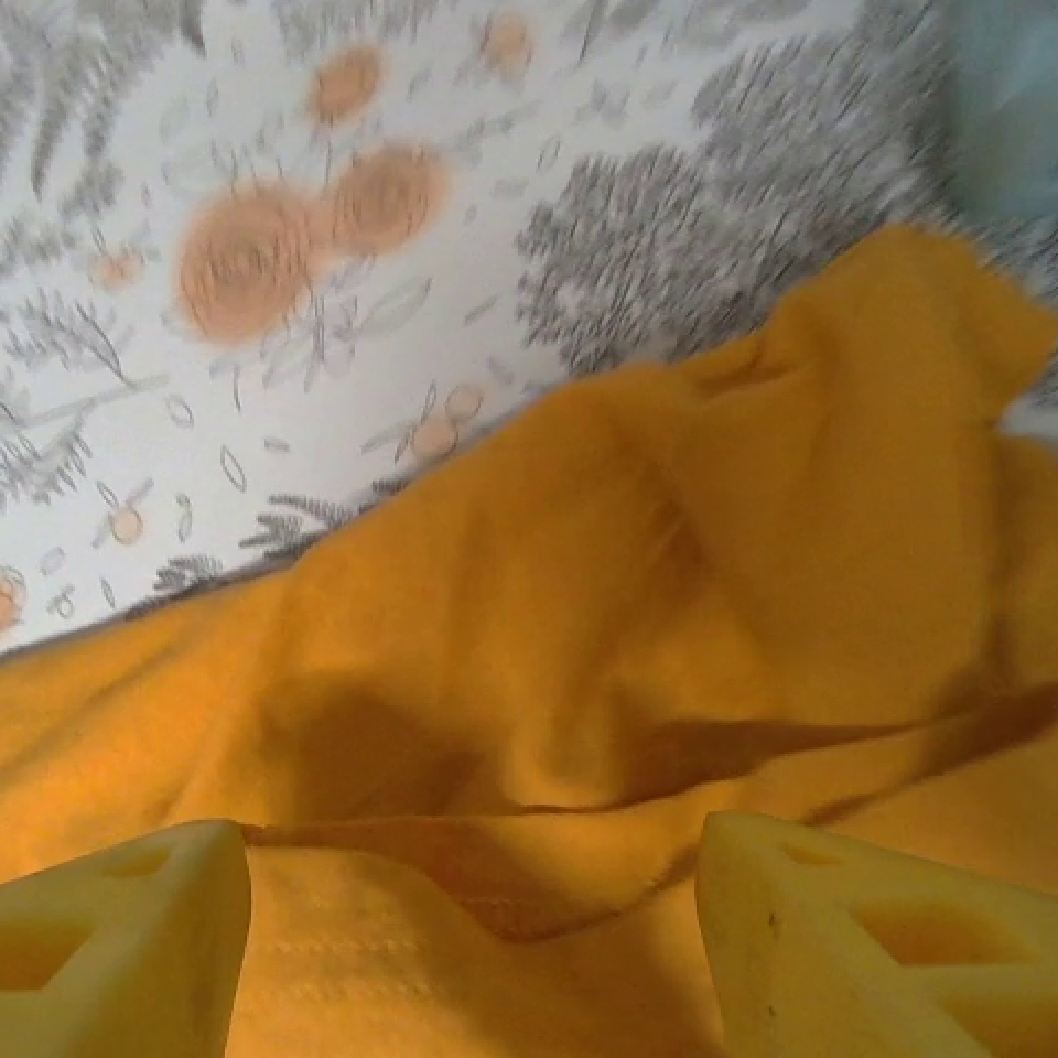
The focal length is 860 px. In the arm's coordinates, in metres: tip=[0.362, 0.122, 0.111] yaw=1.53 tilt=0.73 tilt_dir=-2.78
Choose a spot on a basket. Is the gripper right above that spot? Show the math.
Basket: at (1050, 111)
Going straight down, the gripper lands at: (589, 805)
Gap right in the picture ≈ 0.082 m
Gap up in the picture ≈ 0.106 m
Picture right, in the arm's axes = (cos(yaw), sin(yaw)) = (cos(1.53), sin(1.53)) = (0.041, 0.999)
Picture up, in the arm's axes = (-sin(yaw), cos(yaw)) = (-0.999, 0.041)
Move = gap right × picture right + gap up × picture up = 0.082 × (0.041, 0.999) + 0.106 × (-0.999, 0.041) = (-0.103, 0.086) m
Goal = tip + move = (0.362, 0.122) + (-0.103, 0.086) = (0.259, 0.208) m
Distance to move = √((-0.103)² + 0.086²) = 0.134 m
Lined up (within 0.02 m)? 0.134 ≥ 0.02, so no
